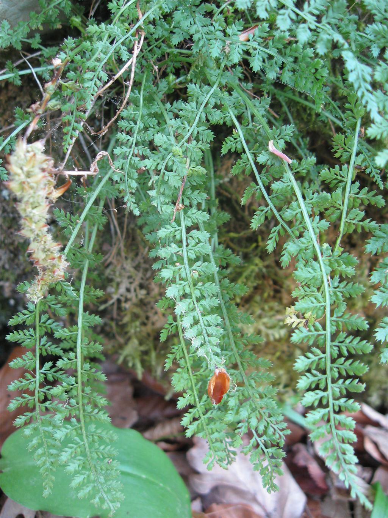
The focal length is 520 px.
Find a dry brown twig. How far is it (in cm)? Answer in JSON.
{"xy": [130, 86], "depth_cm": 15.3}
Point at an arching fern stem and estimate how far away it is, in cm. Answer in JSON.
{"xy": [79, 363], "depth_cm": 15.1}
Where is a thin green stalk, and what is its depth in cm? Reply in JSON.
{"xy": [327, 320], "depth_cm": 14.0}
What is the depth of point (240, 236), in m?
0.21
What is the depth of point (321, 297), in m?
0.14
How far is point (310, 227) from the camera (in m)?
0.15
